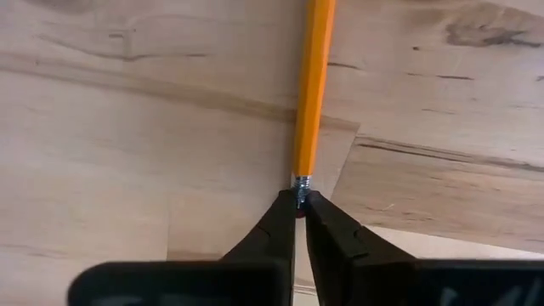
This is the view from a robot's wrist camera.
- The yellow-orange pencil at (314, 85) is the target. How far do I shift sideways and vertically to align?
- Right 0.0 in, up 1.8 in
